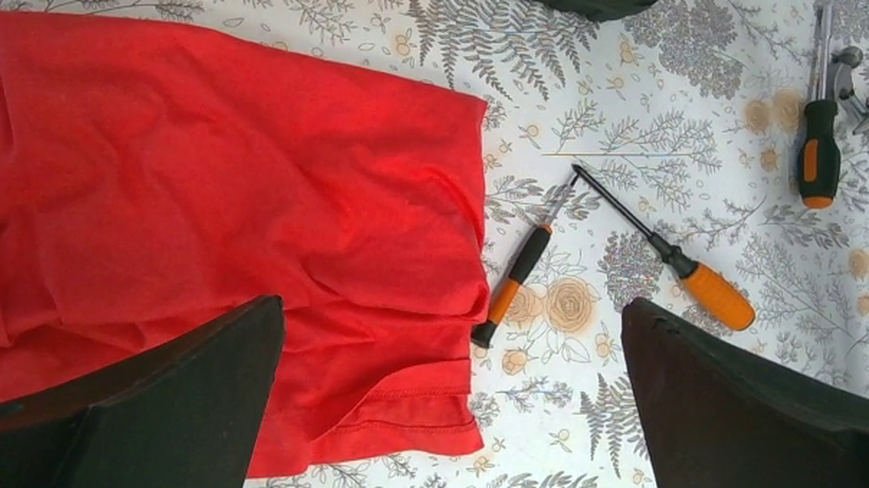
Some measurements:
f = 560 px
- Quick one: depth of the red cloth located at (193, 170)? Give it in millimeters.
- Roughly 288 millimeters.
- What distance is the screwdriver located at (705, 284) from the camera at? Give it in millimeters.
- Roughly 420 millimeters.
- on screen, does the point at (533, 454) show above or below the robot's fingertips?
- Below.
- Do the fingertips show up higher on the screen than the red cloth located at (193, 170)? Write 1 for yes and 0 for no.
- 0.
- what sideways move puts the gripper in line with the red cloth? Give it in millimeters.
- Left: 136 millimeters.
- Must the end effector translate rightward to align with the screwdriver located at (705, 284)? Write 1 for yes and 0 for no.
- 1
